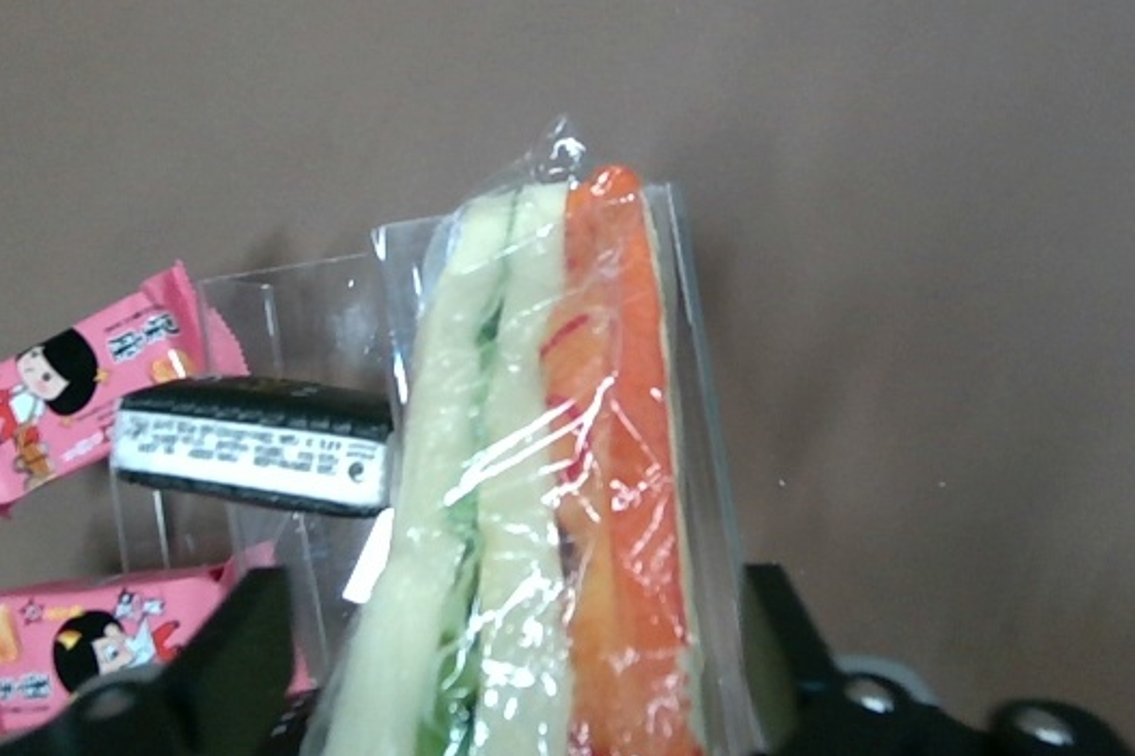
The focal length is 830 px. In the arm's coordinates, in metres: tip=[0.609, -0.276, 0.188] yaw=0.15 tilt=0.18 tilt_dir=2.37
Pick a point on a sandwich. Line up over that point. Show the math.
Sandwich: at (535, 528)
Spot straight below the gripper: (523, 579)
Offset right in the picture ≈ 0.006 m
Offset up in the picture ≈ 0.015 m
Picture right, in the arm's axes = (cos(yaw), sin(yaw)) = (cos(0.15), sin(0.15)) = (0.989, 0.149)
Picture up, in the arm's axes = (-sin(yaw), cos(yaw)) = (-0.149, 0.989)
Move = offset right × picture right + offset up × picture up = 0.006 × (0.989, 0.149) + 0.015 × (-0.149, 0.989) = (0.004, 0.016) m
Goal = tip + move = (0.609, -0.276) + (0.004, 0.016) = (0.613, -0.260) m
Length of the move = √(0.004² + 0.016²) = 0.016 m
Already lined up (within 0.02 m)? 0.016 < 0.02, so yes
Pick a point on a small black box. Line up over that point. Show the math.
Small black box: at (253, 442)
Spot straight below the gripper: (523, 579)
Offset right in the picture ≈ -0.082 m
Offset up in the picture ≈ 0.017 m
Picture right, in the arm's axes = (cos(yaw), sin(yaw)) = (cos(0.15), sin(0.15)) = (0.989, 0.149)
Picture up, in the arm's axes = (-sin(yaw), cos(yaw)) = (-0.149, 0.989)
Move = offset right × picture right + offset up × picture up = -0.082 × (0.989, 0.149) + 0.017 × (-0.149, 0.989) = (-0.084, 0.005) m
Goal = tip + move = (0.609, -0.276) + (-0.084, 0.005) = (0.525, -0.271) m
Length of the move = √((-0.084)² + 0.005²) = 0.084 m
Already lined up (within 0.02 m)? 0.084 ≥ 0.02, so no
